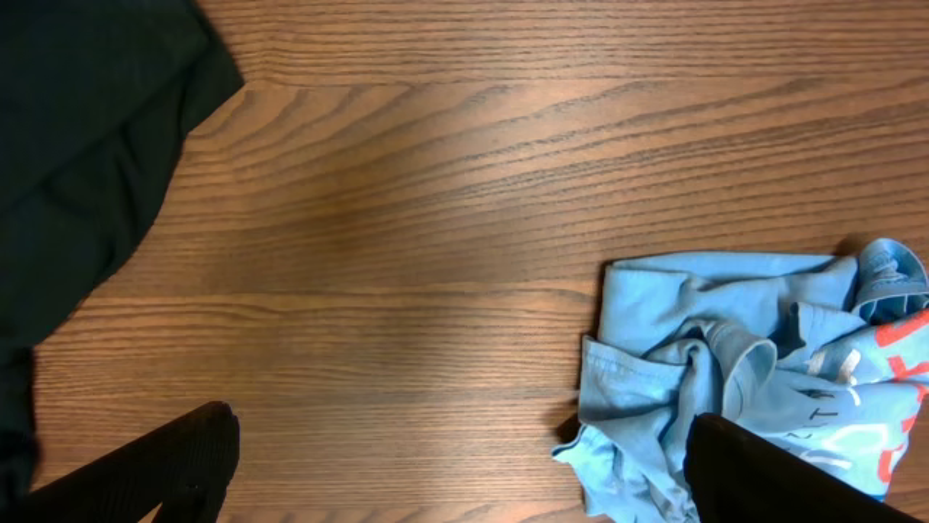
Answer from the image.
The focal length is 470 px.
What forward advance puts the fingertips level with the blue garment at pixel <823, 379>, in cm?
14 centimeters
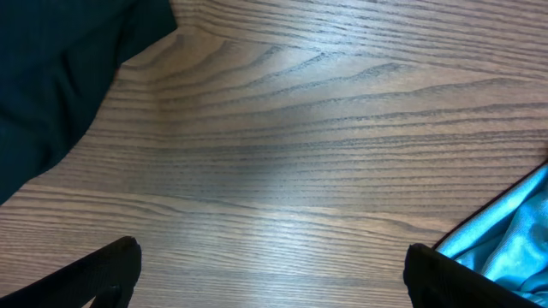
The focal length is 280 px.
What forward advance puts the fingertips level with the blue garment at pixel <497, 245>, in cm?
11 centimeters
